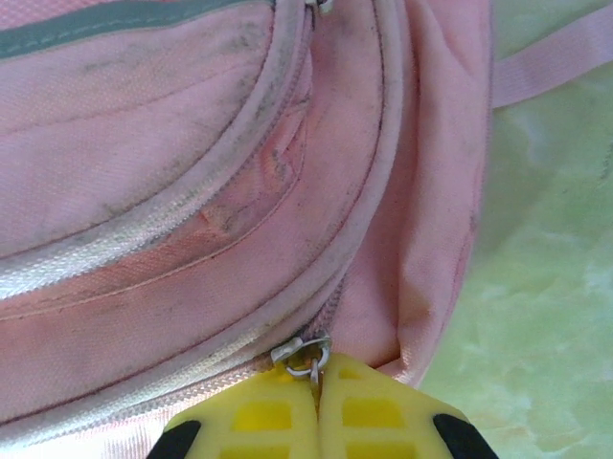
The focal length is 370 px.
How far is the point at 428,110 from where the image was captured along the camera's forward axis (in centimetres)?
15.3

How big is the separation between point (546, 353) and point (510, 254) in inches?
1.85

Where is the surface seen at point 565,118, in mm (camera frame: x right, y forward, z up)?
(126, 181, 55)

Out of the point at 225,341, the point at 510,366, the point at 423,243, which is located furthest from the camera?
the point at 510,366

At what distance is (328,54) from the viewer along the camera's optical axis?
0.485ft

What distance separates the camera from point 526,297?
17.4 centimetres

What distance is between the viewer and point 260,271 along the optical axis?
13.4 cm

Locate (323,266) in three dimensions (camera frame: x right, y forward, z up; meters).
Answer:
(0.005, 0.134, -0.013)

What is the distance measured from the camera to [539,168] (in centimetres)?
18.0

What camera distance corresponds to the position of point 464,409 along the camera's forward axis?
0.172 metres

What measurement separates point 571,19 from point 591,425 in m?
0.194

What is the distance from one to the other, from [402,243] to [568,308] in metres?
0.090

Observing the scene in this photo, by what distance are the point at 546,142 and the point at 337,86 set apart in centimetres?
11.2

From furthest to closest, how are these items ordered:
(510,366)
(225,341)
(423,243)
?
(510,366) > (423,243) > (225,341)

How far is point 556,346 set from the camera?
169 mm

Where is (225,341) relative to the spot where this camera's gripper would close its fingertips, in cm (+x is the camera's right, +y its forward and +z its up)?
(-3.0, 3.2, -0.1)

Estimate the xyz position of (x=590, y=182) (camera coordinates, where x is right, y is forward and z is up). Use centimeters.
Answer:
(13.4, 17.5, 2.3)

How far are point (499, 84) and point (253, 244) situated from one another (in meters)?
0.149

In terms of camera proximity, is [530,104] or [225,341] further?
[530,104]

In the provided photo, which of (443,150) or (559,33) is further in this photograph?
(559,33)

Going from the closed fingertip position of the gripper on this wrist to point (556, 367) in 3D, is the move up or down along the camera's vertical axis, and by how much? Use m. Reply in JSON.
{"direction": "down", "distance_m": 0.026}

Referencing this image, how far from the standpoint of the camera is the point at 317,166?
143 millimetres

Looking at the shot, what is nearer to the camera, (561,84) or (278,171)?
(278,171)

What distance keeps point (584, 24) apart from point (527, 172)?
81mm

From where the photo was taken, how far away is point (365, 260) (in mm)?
151

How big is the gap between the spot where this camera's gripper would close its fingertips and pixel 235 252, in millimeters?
59

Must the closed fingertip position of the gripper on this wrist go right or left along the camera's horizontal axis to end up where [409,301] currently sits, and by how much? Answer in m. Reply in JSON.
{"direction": "right", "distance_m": 0.038}
